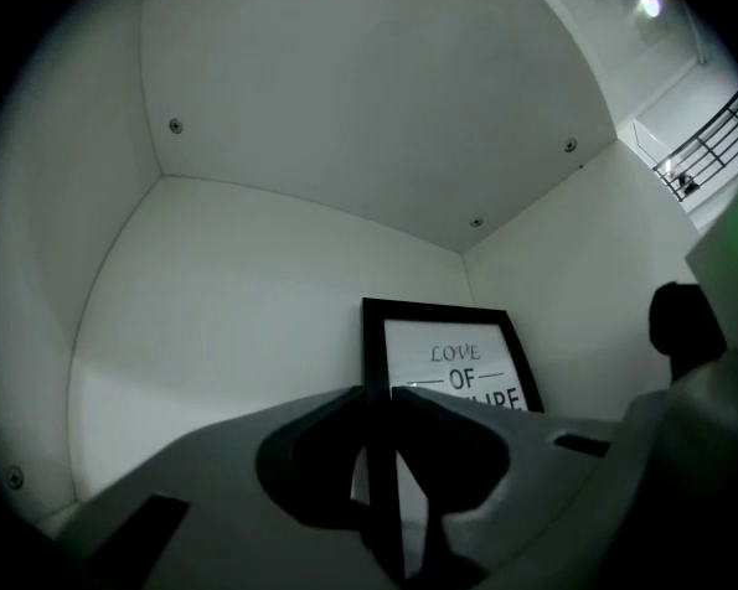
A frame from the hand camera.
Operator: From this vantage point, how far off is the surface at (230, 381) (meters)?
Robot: 0.09
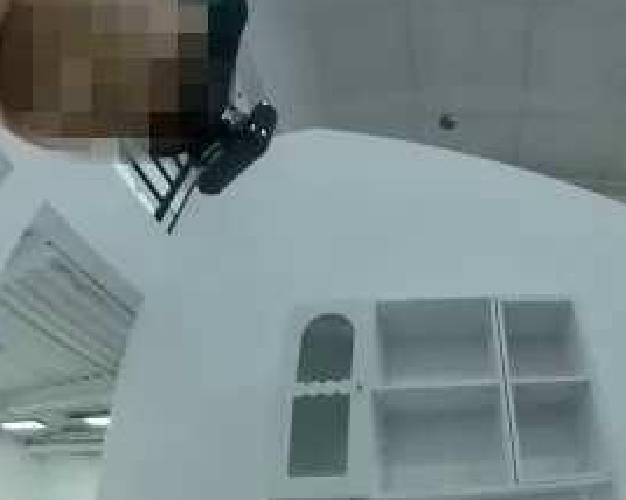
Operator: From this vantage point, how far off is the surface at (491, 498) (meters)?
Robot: 0.81
